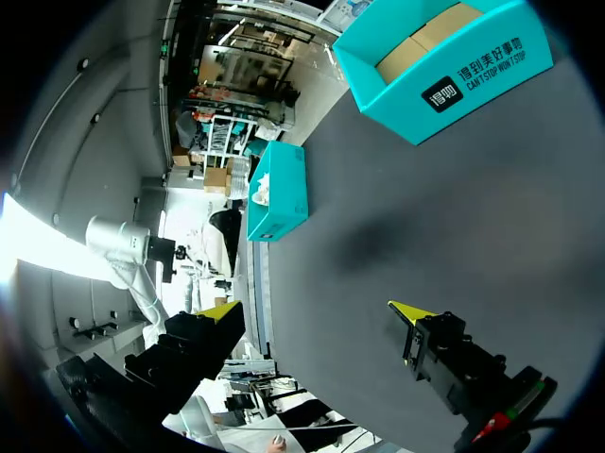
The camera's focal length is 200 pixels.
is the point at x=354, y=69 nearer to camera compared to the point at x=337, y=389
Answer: Yes
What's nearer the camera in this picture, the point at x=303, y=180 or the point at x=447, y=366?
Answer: The point at x=447, y=366, I think.
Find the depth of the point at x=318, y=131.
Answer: Close to 64.2 centimeters.
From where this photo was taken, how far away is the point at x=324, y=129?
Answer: Roughly 60.6 centimeters from the viewpoint.
